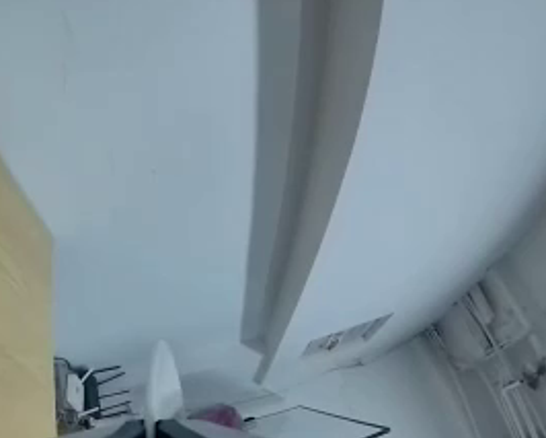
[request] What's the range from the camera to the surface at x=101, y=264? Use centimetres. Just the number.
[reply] 90.4
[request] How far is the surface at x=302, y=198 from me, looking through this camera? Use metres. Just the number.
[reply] 1.078
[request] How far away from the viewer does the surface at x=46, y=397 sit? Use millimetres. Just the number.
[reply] 409
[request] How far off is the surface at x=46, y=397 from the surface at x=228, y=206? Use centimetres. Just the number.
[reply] 73.3
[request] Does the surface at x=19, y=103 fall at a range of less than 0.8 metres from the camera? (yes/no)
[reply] Yes
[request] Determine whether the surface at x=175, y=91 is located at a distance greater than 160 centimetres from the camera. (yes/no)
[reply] No
